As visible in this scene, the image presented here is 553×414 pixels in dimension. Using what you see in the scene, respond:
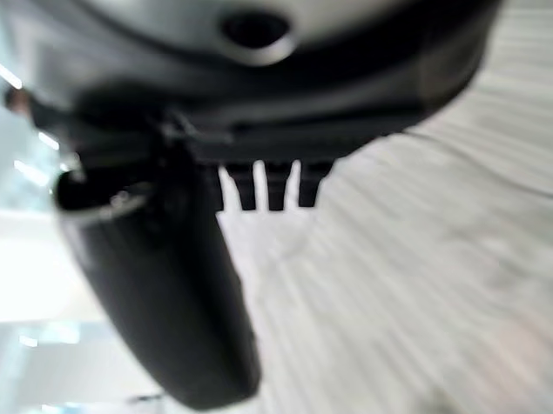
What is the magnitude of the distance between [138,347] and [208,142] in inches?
2.08

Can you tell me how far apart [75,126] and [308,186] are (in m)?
0.11

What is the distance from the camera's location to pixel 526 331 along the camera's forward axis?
0.931 ft

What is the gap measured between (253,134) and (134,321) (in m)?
0.05

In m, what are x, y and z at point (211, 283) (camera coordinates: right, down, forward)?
(-0.015, 0.018, 0.060)

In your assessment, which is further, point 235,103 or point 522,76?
point 522,76

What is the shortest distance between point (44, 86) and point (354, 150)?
7.6 centimetres

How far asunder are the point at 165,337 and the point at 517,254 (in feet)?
1.29

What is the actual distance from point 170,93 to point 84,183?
25 millimetres

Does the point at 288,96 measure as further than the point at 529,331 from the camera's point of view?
No

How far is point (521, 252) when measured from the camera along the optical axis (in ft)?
0.99

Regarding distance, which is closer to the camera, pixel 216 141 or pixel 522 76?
pixel 216 141

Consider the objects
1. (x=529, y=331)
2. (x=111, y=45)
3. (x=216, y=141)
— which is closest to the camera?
(x=111, y=45)

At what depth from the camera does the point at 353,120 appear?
0.186 ft

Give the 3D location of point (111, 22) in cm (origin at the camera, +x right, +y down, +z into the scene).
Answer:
(-2.5, -2.8, 4.1)

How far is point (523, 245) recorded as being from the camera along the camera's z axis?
0.30 metres

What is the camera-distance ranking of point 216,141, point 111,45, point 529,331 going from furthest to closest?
point 529,331, point 216,141, point 111,45

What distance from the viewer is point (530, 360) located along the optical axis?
275 mm

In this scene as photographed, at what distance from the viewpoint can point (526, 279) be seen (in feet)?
0.96

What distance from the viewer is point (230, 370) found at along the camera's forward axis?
0.07 m

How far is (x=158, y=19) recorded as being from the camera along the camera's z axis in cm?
4.1

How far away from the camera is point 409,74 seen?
0.05 metres

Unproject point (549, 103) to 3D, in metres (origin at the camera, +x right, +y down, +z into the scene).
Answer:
(0.312, -0.119, 0.301)
